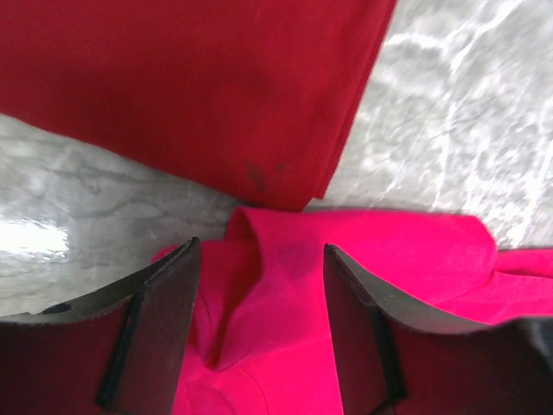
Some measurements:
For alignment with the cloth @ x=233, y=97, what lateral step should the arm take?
Left: 1.2 centimeters.
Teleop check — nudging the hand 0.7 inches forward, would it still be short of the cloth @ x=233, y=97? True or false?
True.
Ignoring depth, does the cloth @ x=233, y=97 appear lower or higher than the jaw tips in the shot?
Higher.
